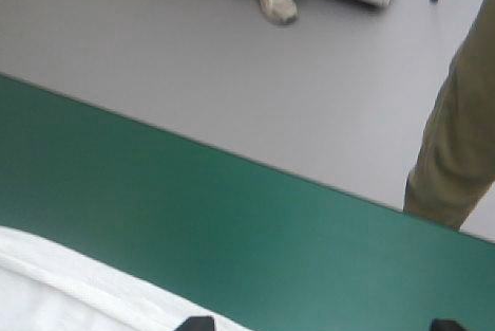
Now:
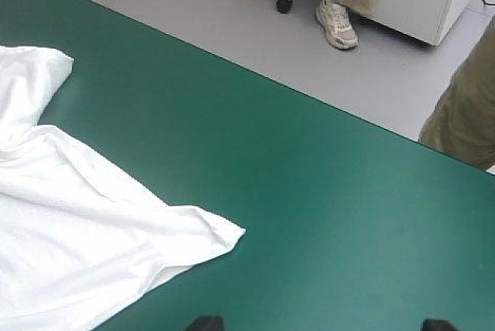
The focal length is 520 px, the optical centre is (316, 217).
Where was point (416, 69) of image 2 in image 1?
[366, 35]
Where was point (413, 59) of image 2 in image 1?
[361, 24]
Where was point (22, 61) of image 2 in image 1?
out of view
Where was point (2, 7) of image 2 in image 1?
out of view
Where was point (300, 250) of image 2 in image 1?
out of view
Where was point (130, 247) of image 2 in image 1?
out of view
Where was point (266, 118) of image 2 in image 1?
[130, 176]
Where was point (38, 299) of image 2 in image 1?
out of view
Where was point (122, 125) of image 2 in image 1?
out of view
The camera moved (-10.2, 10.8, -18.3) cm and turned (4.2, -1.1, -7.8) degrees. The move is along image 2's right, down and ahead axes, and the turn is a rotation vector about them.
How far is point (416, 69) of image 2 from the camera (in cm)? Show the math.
Same point in image 1: (366, 35)
Lens distortion: small
Without the rotation = (366, 35) rotated by (-4.2, 1.1, 7.8) degrees = (396, 85)
Disparity in x = 396 − 416 = -20 px
Pixels from centre = 396 − 316 = 80 px
Depth = (focal length × move right − pixels from centre × move ahead) ÷ disparity = (520 × (-10.2) − 80 × (-18.3)) ÷ (-20) = (-5304 − (-1464)) ÷ (-20) = -3840 ÷ (-20) = 192.0 cm
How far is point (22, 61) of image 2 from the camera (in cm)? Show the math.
Same point in image 1: out of view, so can't triangulate
Estimated depth ≈ 69.8 cm
